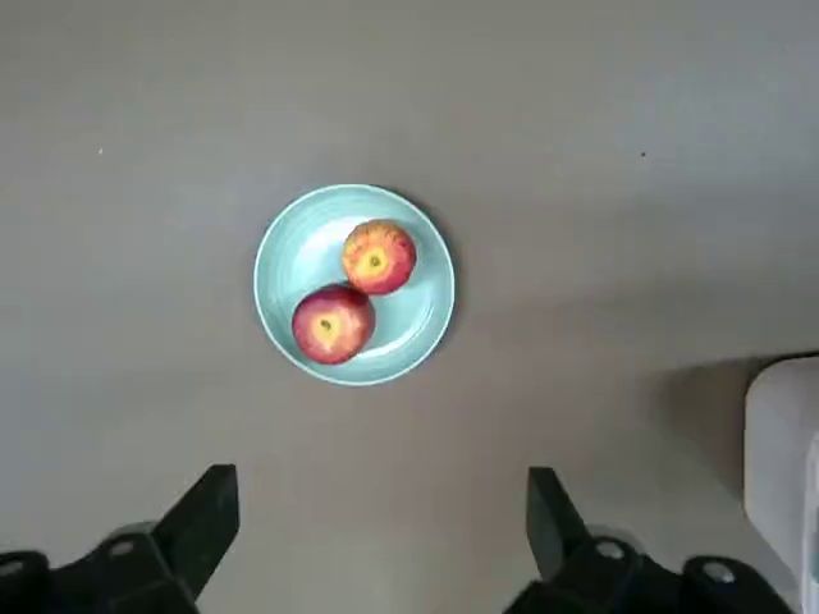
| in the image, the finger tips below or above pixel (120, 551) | above |
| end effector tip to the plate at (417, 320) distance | 0.355 metres |
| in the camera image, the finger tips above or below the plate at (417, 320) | below |
